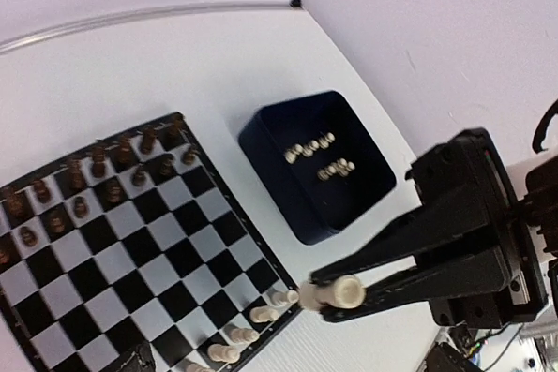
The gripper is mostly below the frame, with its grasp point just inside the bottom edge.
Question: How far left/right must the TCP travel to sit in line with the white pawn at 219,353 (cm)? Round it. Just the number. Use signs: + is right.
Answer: -6

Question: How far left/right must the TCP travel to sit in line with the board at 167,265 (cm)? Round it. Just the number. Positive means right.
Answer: -12

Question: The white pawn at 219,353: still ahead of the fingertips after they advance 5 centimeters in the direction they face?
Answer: yep

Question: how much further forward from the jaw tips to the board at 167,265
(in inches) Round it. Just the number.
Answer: 7

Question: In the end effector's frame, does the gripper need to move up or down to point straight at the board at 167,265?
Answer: down

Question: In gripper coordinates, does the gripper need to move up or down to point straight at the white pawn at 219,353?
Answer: down

